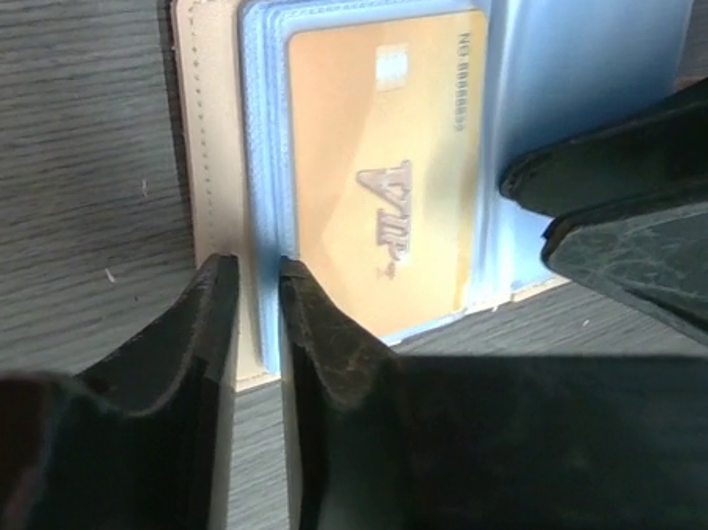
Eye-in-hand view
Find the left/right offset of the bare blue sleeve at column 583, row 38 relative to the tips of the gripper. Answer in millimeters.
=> right: 92
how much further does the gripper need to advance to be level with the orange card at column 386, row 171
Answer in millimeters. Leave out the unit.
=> 25
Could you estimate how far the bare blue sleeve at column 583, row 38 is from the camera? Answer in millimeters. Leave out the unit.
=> 172
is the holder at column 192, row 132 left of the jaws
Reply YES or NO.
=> YES
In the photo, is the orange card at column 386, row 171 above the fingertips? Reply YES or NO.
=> YES
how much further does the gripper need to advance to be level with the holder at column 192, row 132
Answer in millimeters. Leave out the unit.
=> 18
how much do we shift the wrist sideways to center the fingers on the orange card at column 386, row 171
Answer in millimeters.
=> right: 34
